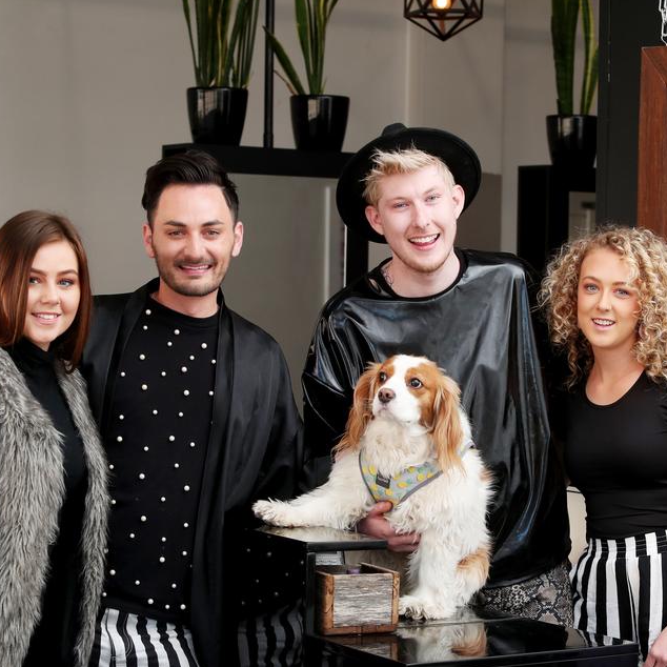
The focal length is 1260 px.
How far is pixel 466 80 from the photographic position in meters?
7.35

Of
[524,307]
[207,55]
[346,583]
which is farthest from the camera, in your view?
[207,55]

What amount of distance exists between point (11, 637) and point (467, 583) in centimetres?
104

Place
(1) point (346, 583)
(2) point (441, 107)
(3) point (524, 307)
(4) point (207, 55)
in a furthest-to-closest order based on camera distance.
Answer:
(2) point (441, 107), (4) point (207, 55), (3) point (524, 307), (1) point (346, 583)

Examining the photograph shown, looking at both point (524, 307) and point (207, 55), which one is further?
point (207, 55)

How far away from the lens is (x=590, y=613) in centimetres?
311

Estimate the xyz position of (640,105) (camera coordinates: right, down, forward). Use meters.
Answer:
(0.90, -0.67, 3.68)

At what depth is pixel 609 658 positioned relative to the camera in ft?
8.93

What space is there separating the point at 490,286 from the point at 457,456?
20.4 inches

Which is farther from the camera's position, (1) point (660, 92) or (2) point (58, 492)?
(1) point (660, 92)

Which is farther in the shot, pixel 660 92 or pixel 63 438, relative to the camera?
pixel 660 92

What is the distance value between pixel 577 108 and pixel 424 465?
5.00 m

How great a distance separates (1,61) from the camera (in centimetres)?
630

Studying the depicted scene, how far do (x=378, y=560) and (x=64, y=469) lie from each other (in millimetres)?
781

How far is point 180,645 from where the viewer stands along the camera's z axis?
2.99m

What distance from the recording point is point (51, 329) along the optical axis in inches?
115

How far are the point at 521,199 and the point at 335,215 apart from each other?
107 centimetres

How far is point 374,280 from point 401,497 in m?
0.60

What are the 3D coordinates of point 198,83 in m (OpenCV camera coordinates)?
(-0.62, -1.15, 5.76)

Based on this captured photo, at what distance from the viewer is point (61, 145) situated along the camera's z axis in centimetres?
647

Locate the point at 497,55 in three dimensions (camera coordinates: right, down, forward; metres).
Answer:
(0.97, -1.65, 7.44)

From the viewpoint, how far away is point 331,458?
10.8 feet

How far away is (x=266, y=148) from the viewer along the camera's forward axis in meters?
5.76
